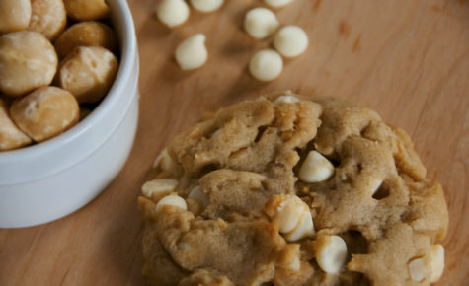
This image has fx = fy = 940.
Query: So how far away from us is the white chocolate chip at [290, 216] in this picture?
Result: 24.7cm
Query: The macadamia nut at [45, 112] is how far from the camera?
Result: 24.0cm
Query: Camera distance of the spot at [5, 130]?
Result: 24.0cm
